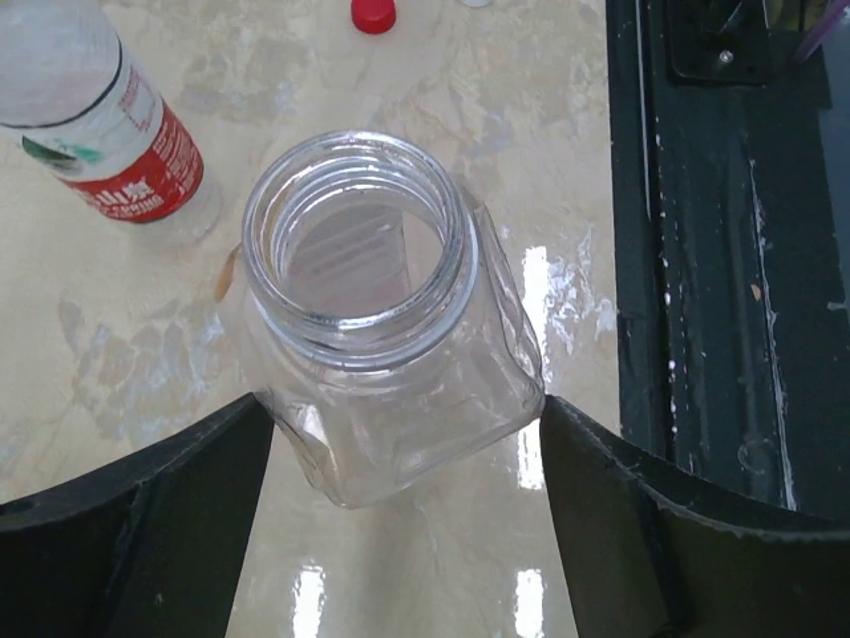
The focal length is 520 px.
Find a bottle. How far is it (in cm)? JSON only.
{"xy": [84, 112], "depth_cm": 20.1}
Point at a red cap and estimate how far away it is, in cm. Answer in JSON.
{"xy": [373, 20], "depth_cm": 36.1}
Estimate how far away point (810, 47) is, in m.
0.36
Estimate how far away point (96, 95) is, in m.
0.20
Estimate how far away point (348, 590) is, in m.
0.27
